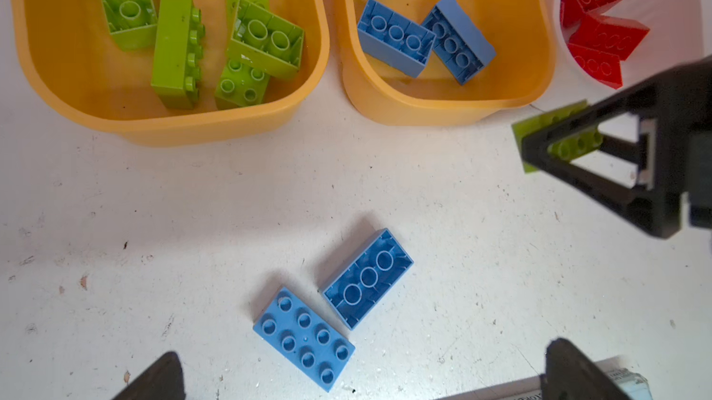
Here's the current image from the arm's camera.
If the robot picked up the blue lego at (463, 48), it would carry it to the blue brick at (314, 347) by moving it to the left in the frame.
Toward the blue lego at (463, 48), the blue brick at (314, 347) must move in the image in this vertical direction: up.
